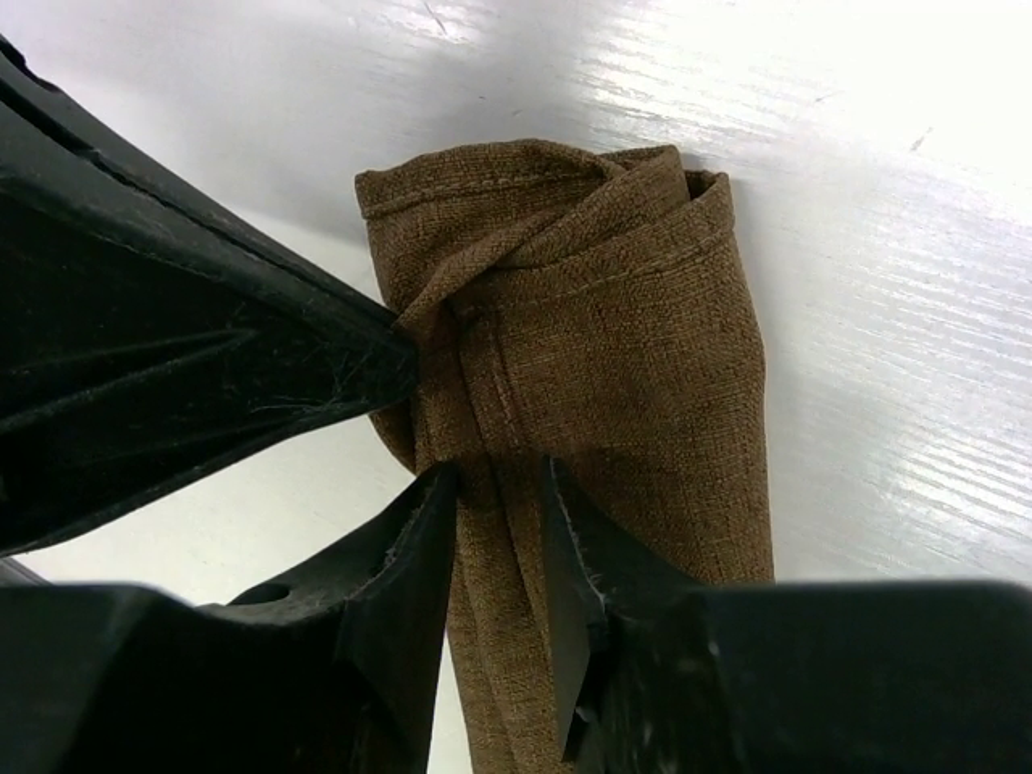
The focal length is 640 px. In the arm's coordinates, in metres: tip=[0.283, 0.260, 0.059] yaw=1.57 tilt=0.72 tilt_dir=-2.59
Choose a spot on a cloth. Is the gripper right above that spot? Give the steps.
Cloth: pixel (565, 282)
Spot straight below the gripper: (514, 460)
Offset right in the image ≈ 0.014 m
Offset up in the image ≈ 0.043 m
Image right, in the arm's axes = (cos(yaw), sin(yaw)) = (cos(1.57), sin(1.57)) = (0.001, 1.000)
Image up, in the arm's axes = (-sin(yaw), cos(yaw)) = (-1.000, 0.001)
Move = offset right × image right + offset up × image up = 0.014 × (0.001, 1.000) + 0.043 × (-1.000, 0.001) = (-0.043, 0.014) m
Goal = tip + move = (0.283, 0.260) + (-0.043, 0.014) = (0.240, 0.274) m
Length of the move = √((-0.043)² + 0.014²) = 0.045 m
Lined up (within 0.02 m)? 0.045 ≥ 0.02, so no
